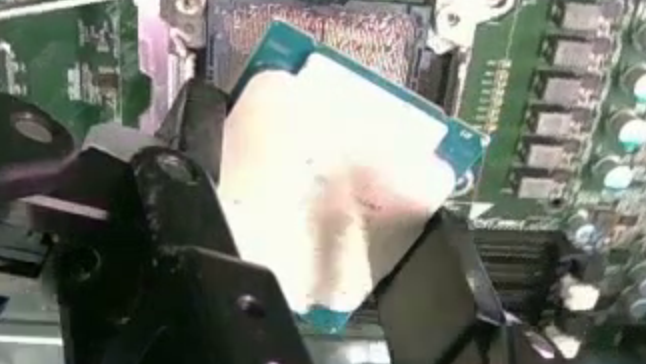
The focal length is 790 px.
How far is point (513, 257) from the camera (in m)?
0.253
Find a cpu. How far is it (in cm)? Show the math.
Location: (337, 193)
Opposite edges: (224, 122), (413, 238)
Apparent size = √((413 - 224)² + (238 - 122)²) = 222 px
True size ≈ 4.2 cm
Depth = focal length · true size / apparent size = 790 · 4.2 / 222 = 14.9 cm
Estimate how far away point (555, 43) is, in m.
0.213
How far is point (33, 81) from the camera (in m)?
0.225
